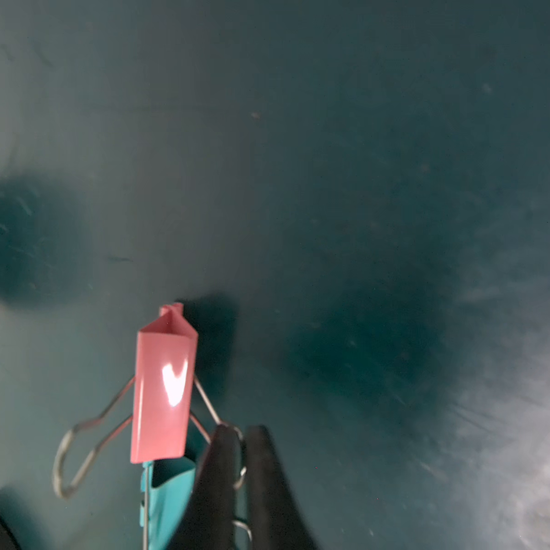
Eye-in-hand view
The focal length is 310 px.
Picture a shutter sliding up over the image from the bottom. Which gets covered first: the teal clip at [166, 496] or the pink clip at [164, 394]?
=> the teal clip
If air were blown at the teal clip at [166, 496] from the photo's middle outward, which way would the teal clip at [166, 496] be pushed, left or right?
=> left
